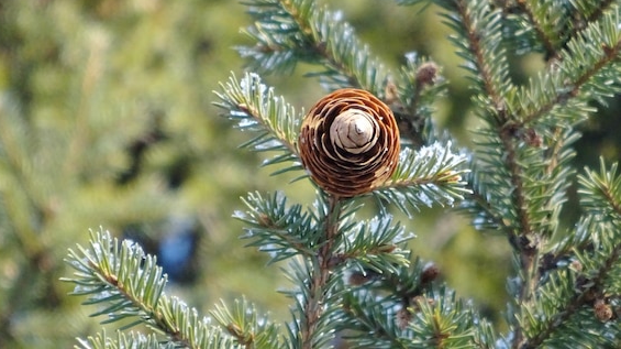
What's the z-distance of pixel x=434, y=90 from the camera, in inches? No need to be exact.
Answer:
22
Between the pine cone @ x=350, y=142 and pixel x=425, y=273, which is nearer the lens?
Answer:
pine cone @ x=350, y=142
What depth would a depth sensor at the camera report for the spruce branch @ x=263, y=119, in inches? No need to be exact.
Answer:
20
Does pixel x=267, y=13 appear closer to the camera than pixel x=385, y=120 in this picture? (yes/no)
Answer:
No
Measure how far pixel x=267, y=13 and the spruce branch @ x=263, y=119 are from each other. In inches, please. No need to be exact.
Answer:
4
